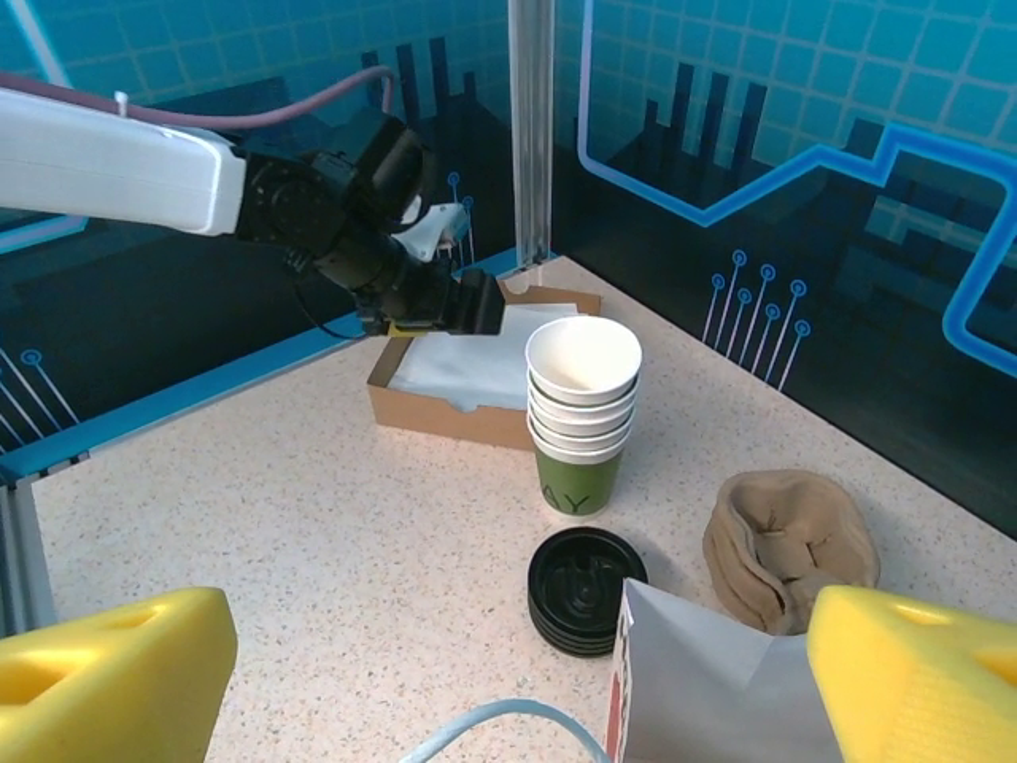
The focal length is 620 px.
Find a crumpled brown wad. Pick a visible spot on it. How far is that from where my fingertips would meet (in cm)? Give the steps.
Where the fingertips would meet: at (520, 619), depth: about 9.3 cm
Crumpled brown wad: at (790, 542), depth: about 48.2 cm
Ahead = object depth - fingertip depth = 48.2 - 9.3 = 38.9 cm
Right of the fingertips: about 21.7 cm
Down from the fingertips: about 8.6 cm
Total distance = sqrt(ahead^2 + right^2 + down^2) = sqrt(38.9^2 + 21.7^2 + 8.6^2) = 45.4 cm
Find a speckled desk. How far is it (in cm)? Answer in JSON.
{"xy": [288, 509], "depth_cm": 59.0}
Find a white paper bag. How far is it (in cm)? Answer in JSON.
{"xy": [699, 692], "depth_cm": 26.3}
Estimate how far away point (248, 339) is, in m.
0.773
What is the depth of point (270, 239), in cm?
41.1
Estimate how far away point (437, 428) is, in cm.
64.2
